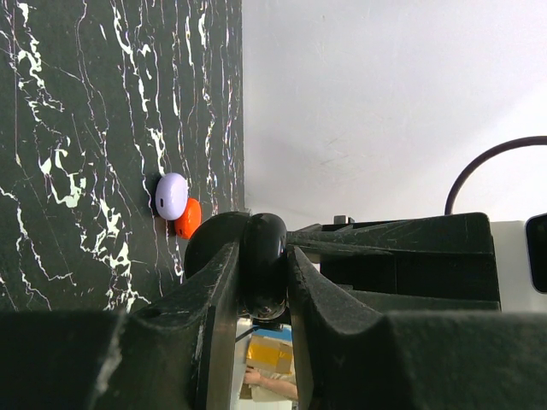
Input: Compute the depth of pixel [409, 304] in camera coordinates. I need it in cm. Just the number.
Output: 16.8
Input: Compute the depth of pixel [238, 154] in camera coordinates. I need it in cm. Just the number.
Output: 70.2
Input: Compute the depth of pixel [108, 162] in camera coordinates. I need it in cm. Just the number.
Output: 25.5
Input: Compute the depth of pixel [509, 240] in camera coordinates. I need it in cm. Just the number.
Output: 18.5
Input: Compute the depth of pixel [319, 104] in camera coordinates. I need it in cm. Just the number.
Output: 71.3
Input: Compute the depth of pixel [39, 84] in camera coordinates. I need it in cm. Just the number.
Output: 18.4
